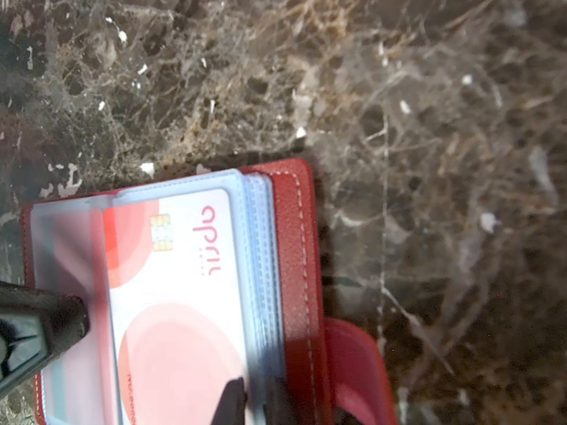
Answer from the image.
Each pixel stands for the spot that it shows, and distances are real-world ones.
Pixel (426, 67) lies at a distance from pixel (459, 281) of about 2 in.
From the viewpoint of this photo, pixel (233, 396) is 3 in away.
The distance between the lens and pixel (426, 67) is 3 in.
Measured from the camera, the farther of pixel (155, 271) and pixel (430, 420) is pixel (155, 271).
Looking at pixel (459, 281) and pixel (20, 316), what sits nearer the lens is pixel (459, 281).
